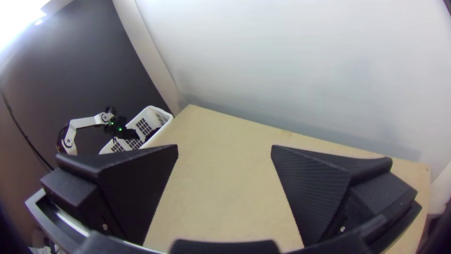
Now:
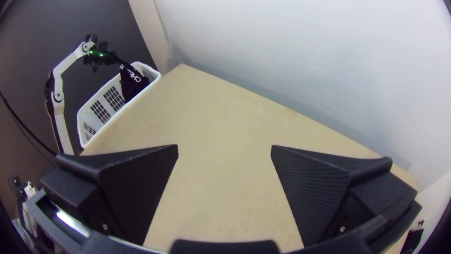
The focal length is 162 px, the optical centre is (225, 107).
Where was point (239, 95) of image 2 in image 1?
[241, 125]
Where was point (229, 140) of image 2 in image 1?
[234, 164]
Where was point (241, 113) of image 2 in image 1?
[243, 140]
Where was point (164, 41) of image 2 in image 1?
[173, 85]
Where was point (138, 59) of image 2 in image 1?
[151, 104]
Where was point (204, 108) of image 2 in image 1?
[212, 141]
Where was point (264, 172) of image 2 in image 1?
[265, 187]
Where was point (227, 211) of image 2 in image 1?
[234, 224]
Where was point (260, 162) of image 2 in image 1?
[261, 179]
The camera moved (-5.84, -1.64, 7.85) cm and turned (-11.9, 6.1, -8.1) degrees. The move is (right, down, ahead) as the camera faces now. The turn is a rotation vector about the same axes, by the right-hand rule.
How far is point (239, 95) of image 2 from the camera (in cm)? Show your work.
Match in image 1: (241, 125)
Lens distortion: small
Corrected for the turn = (241, 125) rotated by (11.9, -6.1, 8.1) degrees = (223, 92)
Disparity in x = 223 - 239 = -16 px
Pixels from centre = 223 - 225 = -2 px
Depth = (focal length * move right - pixels from centre * move ahead) / disparity = (162 * (-5.84) - (-2) * 7.85) / (-16) = (-946.08 - (-15.7)) / (-16) = -930.38 / (-16) = 58.1 cm
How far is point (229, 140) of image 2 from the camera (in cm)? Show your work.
Match in image 1: (234, 164)
Lens distortion: small
Corrected for the turn = (234, 164) rotated by (11.9, -6.1, 8.1) degrees = (211, 128)
Disparity in x = 211 - 229 = -18 px
Pixels from centre = 211 - 225 = -14 px
Depth = (focal length * move right - pixels from centre * move ahead) / disparity = (162 * (-5.84) - (-14) * 7.85) / (-18) = (-946.08 - (-109.9)) / (-18) = -836.18 / (-18) = 46.5 cm
